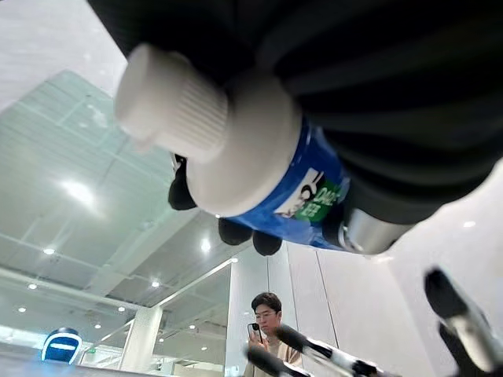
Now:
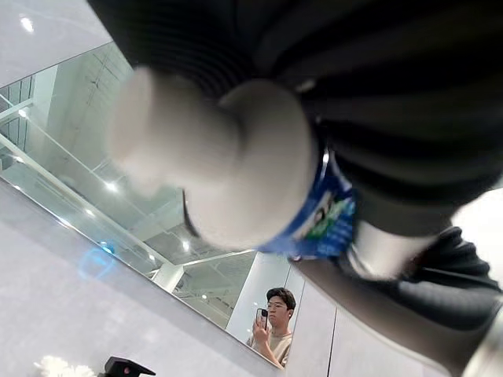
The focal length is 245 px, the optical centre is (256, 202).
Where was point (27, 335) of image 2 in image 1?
out of view
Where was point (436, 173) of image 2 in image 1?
on the gripper
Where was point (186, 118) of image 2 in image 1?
moved
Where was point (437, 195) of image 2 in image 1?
on the gripper
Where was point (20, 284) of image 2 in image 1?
out of view
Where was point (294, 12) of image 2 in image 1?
on the gripper
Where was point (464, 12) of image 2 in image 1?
on the gripper
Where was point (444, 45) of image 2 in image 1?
on the gripper
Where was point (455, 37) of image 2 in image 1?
on the gripper
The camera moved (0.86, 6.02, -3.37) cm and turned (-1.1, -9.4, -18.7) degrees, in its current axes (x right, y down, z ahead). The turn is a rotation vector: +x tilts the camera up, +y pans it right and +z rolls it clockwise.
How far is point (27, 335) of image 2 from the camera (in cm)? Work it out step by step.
In image 1: out of view, so can't triangulate
Depth by eye ≈ 34.2 cm
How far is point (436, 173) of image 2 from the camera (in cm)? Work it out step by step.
In image 1: it moves with the camera, so can't triangulate
Depth by eye ≈ 4.8 cm
